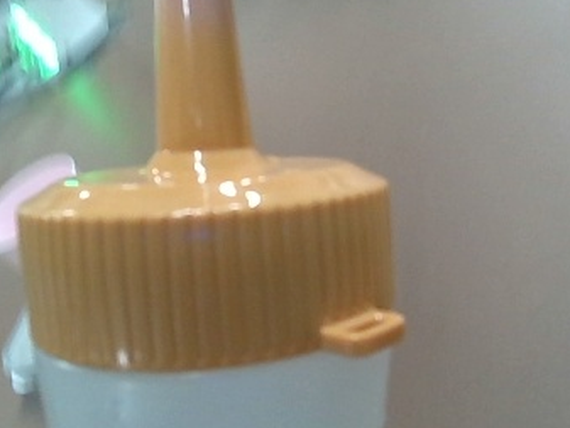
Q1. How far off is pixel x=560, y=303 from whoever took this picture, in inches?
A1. ~13.5 in

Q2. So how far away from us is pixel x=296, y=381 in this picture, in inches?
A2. ~3.4 in

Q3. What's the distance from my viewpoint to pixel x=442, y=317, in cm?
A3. ~37.3 cm

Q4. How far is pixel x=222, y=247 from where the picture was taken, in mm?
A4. ~81 mm

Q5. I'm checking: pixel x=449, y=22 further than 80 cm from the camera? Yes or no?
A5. No

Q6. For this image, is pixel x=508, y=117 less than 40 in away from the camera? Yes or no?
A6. Yes

